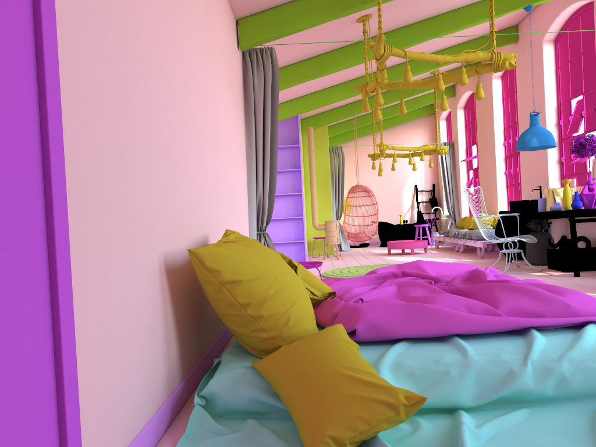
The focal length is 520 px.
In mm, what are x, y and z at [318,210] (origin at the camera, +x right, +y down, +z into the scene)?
(479, -454, 12302)

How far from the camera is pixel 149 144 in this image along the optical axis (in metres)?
2.19

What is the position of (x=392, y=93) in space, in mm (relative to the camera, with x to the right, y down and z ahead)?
(2060, -2951, 11243)

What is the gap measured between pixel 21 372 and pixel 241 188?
12.7 feet

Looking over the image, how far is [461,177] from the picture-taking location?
13190 mm

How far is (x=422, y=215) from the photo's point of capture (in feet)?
49.8

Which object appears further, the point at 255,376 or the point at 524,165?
the point at 524,165

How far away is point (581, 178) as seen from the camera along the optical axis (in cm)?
769

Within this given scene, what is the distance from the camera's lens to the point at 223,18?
446cm

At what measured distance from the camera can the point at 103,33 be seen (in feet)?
5.76

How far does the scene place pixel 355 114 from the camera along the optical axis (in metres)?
11.3

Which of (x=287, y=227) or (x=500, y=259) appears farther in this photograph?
(x=287, y=227)

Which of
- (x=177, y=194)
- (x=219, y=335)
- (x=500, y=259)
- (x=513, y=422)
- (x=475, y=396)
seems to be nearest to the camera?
(x=513, y=422)

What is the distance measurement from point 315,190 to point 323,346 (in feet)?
28.9

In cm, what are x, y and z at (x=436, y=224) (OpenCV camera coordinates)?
(405, -13, 1514)

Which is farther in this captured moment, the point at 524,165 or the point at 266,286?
the point at 524,165

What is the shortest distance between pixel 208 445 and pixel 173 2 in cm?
219

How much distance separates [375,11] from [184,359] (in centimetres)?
520

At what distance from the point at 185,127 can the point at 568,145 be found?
7106mm

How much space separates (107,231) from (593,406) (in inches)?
81.7

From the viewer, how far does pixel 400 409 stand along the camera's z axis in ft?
6.04

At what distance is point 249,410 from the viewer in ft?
7.34

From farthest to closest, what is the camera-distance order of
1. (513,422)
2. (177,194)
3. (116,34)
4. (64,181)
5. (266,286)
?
1. (177,194)
2. (266,286)
3. (513,422)
4. (116,34)
5. (64,181)
